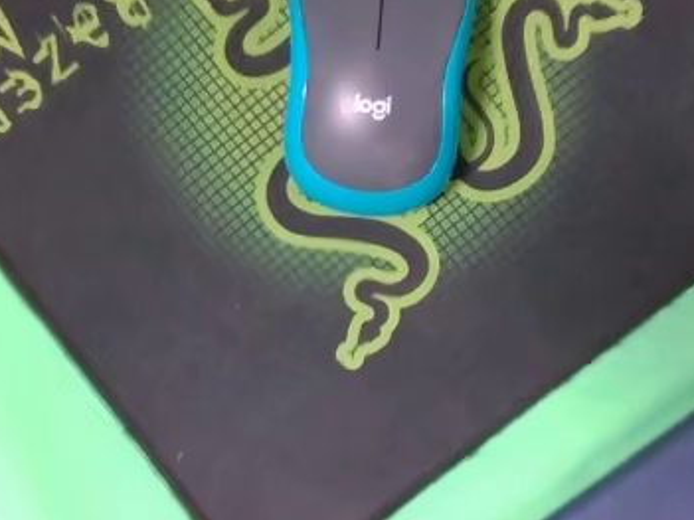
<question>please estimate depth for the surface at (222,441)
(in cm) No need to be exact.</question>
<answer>40 cm</answer>
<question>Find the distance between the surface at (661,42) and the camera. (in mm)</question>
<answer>399 mm</answer>
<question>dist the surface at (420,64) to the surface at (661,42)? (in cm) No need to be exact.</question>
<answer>9 cm</answer>
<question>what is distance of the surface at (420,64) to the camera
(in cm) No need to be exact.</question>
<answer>36 cm</answer>
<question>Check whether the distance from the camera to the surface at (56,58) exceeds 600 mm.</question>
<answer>Nope</answer>
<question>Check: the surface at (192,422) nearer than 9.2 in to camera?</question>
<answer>Nope</answer>
